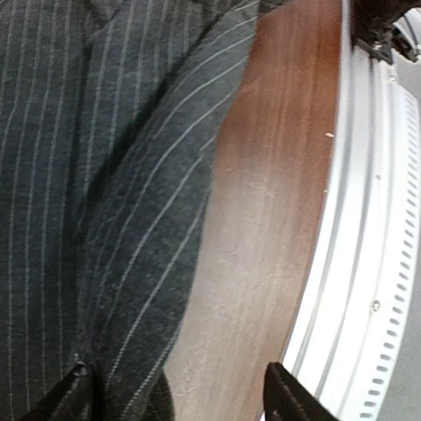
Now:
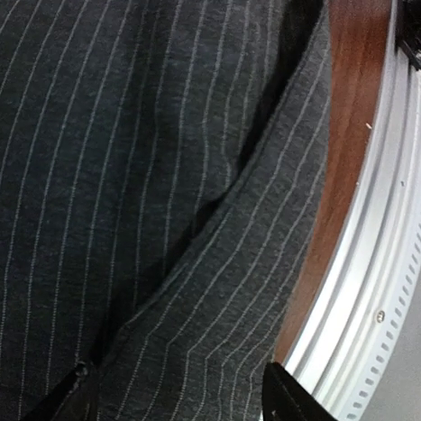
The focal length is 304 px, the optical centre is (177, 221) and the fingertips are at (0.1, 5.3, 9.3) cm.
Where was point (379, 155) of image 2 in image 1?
[347, 156]
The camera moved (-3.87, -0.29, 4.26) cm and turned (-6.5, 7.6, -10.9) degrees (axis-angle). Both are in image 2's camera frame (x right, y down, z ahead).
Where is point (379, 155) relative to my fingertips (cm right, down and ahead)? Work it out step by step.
In image 1: (347, 156)
Lens distortion: too large to triangulate
Depth ≈ 21.3 cm
Right of the camera ≈ 17.1 cm
Down from the camera ≈ -5.6 cm
Offset = (right, down, depth) - fingertips = (17.1, -5.6, 21.3) - (0.1, 5.3, 9.3) = (17.0, -10.9, 12.0) cm
Between the fingers? no
